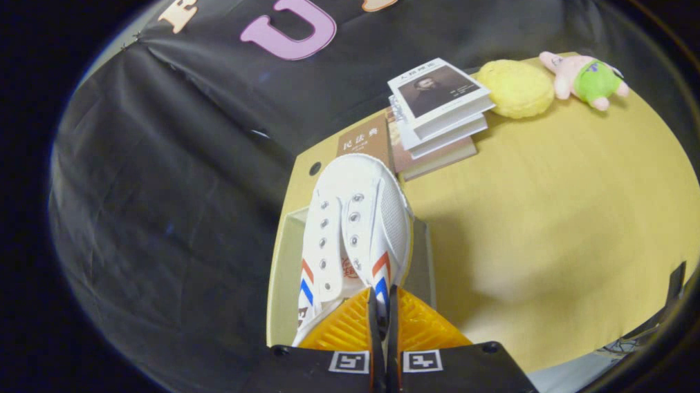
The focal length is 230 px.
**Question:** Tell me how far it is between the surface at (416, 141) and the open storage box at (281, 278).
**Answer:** 37.4 cm.

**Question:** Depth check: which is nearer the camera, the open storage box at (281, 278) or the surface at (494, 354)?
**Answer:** The surface at (494, 354).

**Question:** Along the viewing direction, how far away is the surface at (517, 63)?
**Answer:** 30.1 cm.

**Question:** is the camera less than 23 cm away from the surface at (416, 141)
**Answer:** No.

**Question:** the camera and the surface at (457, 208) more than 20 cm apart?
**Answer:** Yes.

